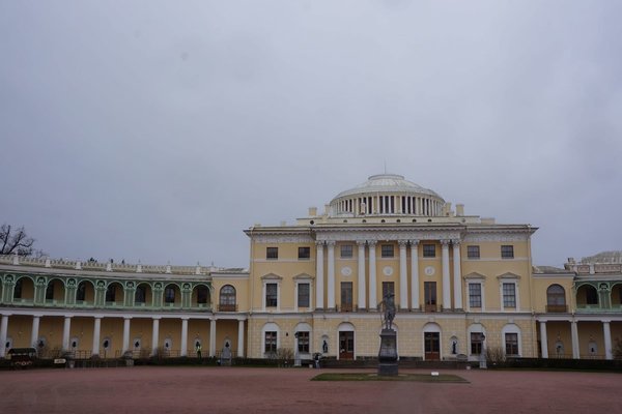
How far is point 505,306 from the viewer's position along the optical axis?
63.8 meters

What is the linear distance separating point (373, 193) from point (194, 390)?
1776 inches

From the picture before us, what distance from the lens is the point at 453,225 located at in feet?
209

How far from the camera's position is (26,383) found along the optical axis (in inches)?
1375

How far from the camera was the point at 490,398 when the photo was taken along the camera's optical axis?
27141mm

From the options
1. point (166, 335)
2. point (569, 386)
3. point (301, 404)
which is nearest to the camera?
point (301, 404)

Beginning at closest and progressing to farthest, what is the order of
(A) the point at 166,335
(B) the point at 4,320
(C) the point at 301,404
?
(C) the point at 301,404
(B) the point at 4,320
(A) the point at 166,335

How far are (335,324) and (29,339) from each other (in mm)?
29228

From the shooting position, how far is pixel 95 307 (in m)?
64.1

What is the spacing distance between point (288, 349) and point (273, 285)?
6.80m

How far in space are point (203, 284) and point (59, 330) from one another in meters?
14.8

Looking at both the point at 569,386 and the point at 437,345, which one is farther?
the point at 437,345

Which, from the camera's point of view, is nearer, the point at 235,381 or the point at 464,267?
the point at 235,381

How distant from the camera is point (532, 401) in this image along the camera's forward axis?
26359mm

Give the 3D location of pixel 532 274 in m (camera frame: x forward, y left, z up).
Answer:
(63.88, -21.60, -6.63)

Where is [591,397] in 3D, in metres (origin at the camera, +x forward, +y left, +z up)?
(28.09, -12.04, -8.21)

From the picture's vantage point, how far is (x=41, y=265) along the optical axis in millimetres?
63094

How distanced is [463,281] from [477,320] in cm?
400

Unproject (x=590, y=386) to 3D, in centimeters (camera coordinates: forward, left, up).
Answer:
(3478, -1485, -956)

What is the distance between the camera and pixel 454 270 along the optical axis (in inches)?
2512

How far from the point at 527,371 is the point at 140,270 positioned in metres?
39.0

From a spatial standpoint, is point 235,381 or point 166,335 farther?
point 166,335

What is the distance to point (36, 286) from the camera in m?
61.6
